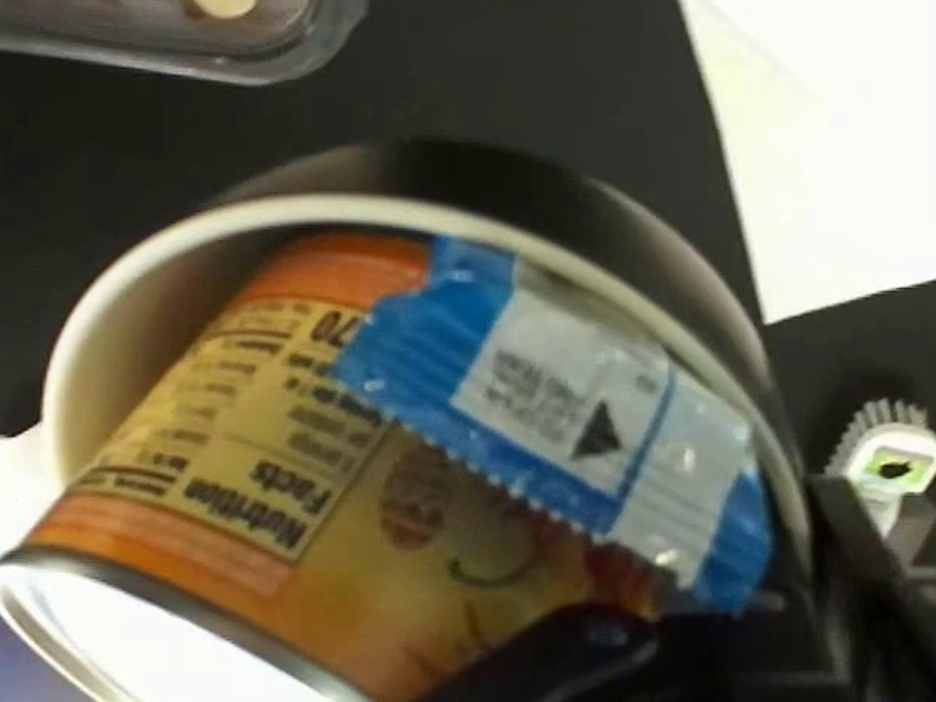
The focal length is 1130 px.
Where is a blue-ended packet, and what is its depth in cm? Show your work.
Position in the image: (490, 356)
Endpoints: (391, 297), (770, 530)
Span in pixels = sqrt((770 - 391)**2 + (530 - 297)**2) = 445 px
True span ~ 5.4 cm
Depth = focal length * true span / span in pixels = 1130 * 5.4 / 445 = 13.7 cm
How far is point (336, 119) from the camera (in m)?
0.418
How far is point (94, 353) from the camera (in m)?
0.164
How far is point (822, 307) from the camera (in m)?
0.479
